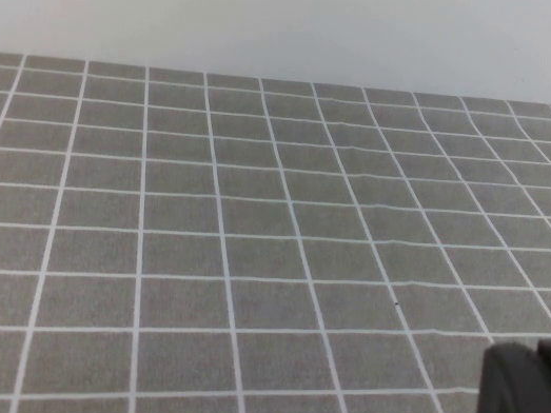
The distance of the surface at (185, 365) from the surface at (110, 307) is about 2.0in.
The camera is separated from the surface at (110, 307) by 12.4in.
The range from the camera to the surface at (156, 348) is 11.8in.
